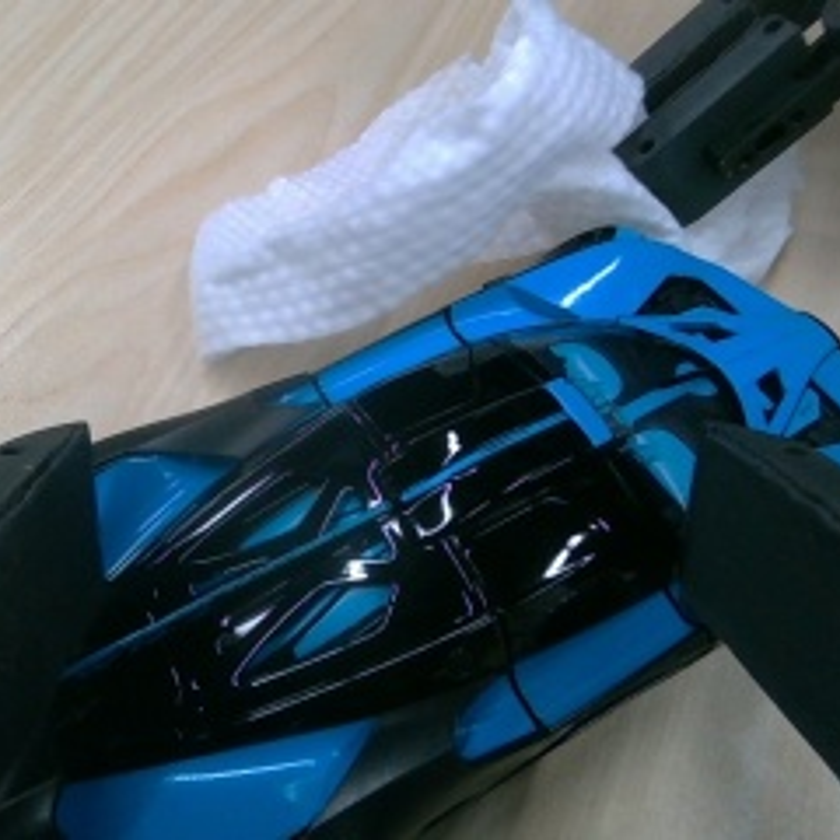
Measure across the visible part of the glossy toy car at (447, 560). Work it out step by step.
Actual size ~ 6.2 cm
Endpoints: (361, 355), (531, 758)
Size in pixels = sqrt((531 - 361)**2 + (758 - 355)**2) = 437 px
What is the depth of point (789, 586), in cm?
7.4
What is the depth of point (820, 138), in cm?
18.7
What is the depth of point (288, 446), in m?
0.107
